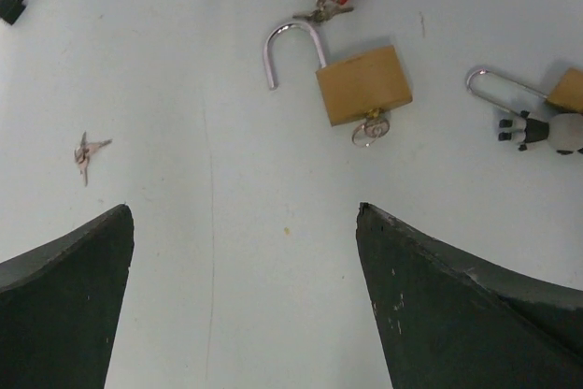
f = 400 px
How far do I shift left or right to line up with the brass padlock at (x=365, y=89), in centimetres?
right 9.6 centimetres

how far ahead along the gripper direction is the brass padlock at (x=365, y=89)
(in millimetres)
about 171 millimetres

